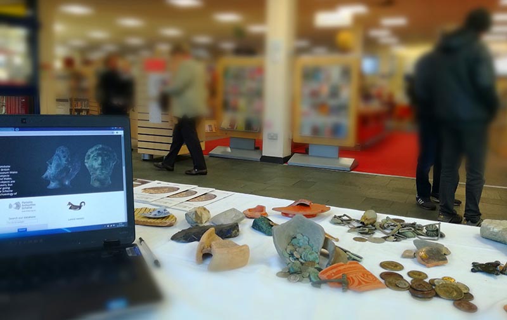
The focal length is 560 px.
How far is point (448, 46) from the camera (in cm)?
401.8
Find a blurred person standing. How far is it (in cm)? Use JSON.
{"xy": [464, 111], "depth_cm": 406.3}
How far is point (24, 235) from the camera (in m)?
2.453
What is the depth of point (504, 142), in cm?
434.9
